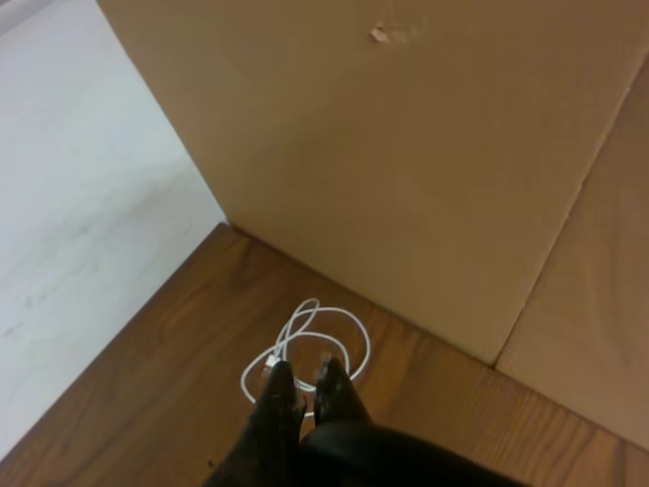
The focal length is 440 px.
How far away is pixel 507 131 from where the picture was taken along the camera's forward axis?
0.767ft

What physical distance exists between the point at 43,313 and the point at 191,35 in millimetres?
344

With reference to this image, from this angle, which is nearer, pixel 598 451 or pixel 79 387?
pixel 598 451

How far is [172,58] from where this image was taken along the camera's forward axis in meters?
0.385

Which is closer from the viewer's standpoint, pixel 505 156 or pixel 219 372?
pixel 505 156

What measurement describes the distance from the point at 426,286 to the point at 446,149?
0.190m

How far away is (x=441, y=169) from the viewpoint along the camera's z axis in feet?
0.945

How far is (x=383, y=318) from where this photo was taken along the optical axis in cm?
53.6

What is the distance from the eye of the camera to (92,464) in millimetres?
479

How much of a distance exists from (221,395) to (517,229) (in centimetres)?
37.6

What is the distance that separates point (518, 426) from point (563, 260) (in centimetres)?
24.0

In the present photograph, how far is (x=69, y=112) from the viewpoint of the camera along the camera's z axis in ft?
1.340

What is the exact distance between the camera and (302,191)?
43.5cm

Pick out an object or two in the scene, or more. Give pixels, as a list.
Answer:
- white strand [307, 311]

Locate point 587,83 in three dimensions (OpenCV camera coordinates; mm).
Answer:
(111, -68, 191)

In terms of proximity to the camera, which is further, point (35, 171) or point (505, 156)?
point (35, 171)

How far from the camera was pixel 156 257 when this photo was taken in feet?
1.891

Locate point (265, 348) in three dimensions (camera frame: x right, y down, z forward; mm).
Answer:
(-72, 128, 534)
